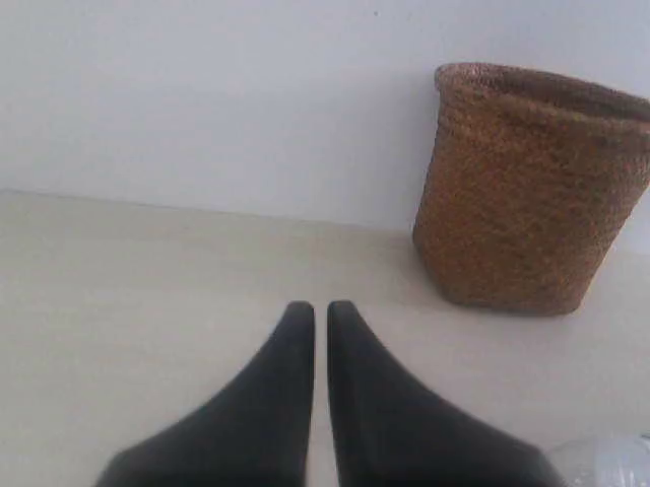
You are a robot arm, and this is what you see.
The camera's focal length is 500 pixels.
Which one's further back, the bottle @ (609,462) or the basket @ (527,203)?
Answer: The basket
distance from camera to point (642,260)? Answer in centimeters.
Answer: About 75.3 cm
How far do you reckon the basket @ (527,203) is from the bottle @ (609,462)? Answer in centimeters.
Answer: About 22.1 cm
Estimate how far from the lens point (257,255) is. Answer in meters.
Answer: About 0.594 m
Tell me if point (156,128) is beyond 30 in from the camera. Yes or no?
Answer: No
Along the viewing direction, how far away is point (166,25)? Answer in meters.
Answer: About 0.564 m
